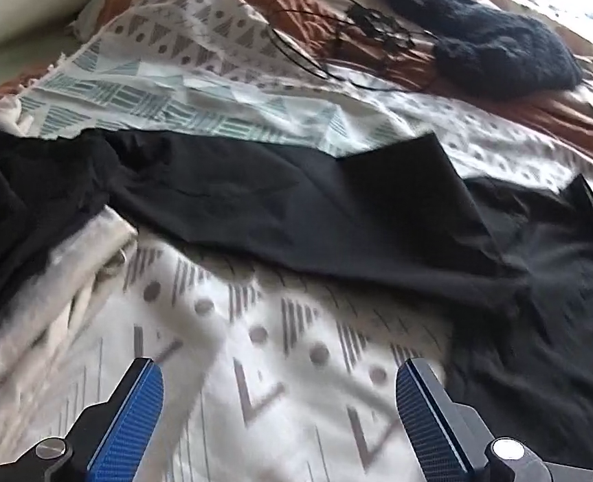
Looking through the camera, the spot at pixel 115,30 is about 58.6 cm away.
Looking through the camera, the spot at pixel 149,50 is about 59.6 cm away.
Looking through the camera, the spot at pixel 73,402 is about 22.2 cm away.
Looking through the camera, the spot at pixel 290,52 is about 65.6 cm away.
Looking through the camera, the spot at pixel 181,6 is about 61.0 cm away.
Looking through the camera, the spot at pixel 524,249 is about 41.6 cm away.
